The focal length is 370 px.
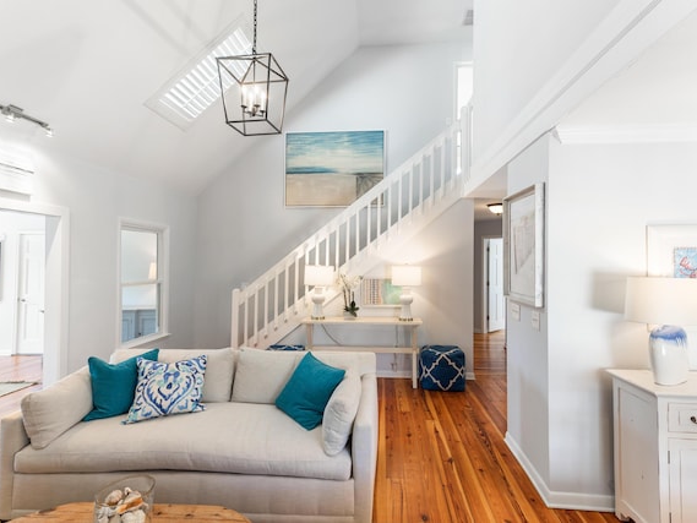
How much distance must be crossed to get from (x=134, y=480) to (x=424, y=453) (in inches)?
79.4

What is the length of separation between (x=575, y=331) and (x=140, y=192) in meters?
4.48

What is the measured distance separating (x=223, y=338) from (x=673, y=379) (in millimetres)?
5186

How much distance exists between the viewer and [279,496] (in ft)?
6.21

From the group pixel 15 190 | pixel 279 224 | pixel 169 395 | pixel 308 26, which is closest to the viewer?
pixel 169 395

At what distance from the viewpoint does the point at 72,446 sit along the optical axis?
200 centimetres

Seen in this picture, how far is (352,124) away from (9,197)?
394cm

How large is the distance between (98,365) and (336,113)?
4.41 metres

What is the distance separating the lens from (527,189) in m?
2.38

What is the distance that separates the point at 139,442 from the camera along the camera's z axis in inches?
79.1

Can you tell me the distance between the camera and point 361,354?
2.63 meters

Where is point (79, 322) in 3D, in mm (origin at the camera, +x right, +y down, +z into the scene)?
(-2455, 560, 3466)

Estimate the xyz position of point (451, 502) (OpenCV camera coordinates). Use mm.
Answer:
(613, 1428, 2147)

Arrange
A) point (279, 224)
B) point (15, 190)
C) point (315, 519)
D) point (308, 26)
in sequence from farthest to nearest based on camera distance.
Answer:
point (279, 224)
point (308, 26)
point (15, 190)
point (315, 519)

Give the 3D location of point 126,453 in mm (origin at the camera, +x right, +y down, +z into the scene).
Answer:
(-1160, 1010, 1980)

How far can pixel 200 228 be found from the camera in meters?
5.65

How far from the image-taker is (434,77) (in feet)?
17.5

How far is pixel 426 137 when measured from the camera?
5.34m

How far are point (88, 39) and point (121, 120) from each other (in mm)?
878

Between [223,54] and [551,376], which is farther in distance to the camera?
[223,54]

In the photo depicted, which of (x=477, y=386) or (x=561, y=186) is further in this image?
(x=477, y=386)

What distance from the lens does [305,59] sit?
15.7 ft
